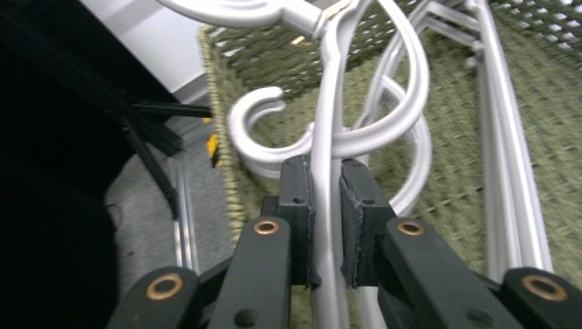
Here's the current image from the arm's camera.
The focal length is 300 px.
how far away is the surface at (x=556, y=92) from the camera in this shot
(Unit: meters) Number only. 0.229
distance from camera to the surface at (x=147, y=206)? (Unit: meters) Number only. 1.261
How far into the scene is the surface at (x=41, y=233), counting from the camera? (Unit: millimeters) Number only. 916
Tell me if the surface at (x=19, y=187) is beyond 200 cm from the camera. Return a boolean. false
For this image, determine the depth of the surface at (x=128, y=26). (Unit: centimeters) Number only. 117.3
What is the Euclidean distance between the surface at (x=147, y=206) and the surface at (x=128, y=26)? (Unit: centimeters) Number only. 73.2
